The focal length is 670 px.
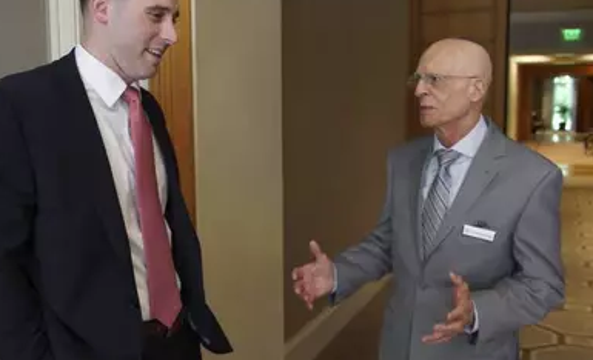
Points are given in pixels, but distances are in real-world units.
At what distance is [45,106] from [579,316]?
4.08 meters

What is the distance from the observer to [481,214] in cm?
158

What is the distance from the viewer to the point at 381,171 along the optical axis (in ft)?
17.2

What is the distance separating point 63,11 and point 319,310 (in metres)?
2.65

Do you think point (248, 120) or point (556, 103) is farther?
point (556, 103)

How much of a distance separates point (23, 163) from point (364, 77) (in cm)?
359

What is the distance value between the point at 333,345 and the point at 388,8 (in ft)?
8.46

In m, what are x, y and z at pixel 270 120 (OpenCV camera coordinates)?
(-0.09, -0.21, 2.35)

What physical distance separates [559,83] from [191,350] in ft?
95.3

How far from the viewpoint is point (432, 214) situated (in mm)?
1702

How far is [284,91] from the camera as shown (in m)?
3.29

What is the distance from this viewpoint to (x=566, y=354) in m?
3.80

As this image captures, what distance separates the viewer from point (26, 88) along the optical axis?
1.28 m

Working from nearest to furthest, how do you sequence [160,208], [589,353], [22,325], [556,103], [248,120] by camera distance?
[22,325]
[160,208]
[248,120]
[589,353]
[556,103]

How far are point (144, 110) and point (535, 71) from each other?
2552cm

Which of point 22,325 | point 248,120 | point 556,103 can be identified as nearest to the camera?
point 22,325

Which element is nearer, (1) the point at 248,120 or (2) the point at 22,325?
(2) the point at 22,325

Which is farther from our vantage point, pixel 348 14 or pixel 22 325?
pixel 348 14

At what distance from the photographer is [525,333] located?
4.16 m

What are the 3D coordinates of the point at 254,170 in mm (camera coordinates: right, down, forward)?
(-140, -33, 2258)

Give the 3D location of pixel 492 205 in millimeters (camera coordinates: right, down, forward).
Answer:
(459, 60, 1574)

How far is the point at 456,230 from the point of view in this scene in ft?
5.27

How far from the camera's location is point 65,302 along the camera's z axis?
127cm
